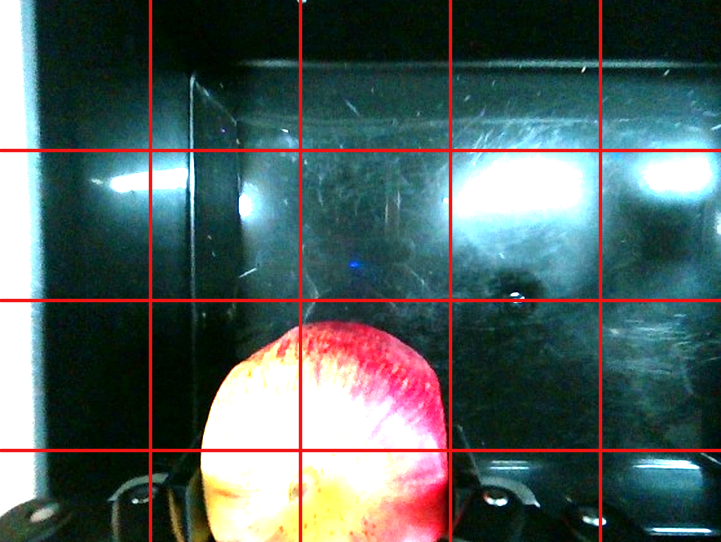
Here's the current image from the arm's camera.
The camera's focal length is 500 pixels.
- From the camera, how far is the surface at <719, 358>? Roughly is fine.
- 9 in
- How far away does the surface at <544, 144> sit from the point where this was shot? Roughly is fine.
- 9 in
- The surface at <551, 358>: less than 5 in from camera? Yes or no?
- no
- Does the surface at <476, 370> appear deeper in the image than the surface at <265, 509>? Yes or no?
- yes
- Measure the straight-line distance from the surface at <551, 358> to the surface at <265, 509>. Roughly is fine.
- 6 in
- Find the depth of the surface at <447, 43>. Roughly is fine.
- 8 in
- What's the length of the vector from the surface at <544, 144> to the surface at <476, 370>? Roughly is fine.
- 4 in
